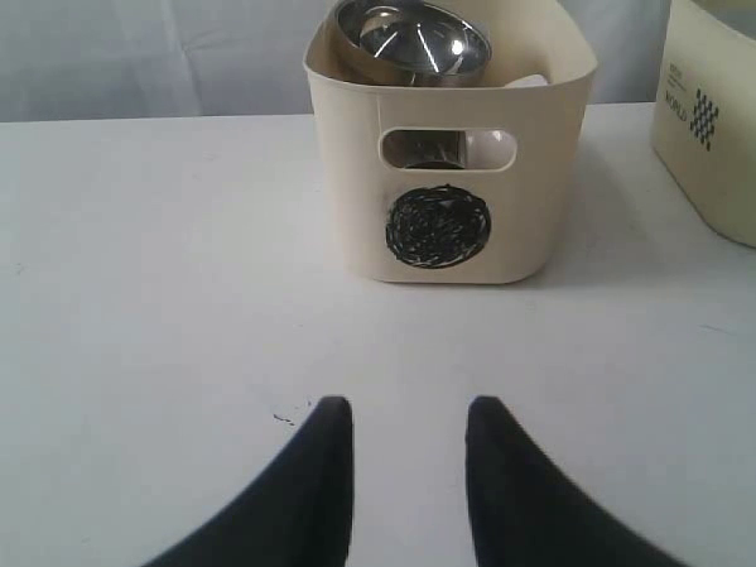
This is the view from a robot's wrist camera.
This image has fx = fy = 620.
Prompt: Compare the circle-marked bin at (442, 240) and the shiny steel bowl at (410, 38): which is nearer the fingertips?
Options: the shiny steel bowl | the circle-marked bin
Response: the circle-marked bin

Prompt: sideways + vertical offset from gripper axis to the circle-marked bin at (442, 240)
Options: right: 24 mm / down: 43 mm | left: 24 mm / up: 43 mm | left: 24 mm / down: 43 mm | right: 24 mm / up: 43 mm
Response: right: 24 mm / down: 43 mm

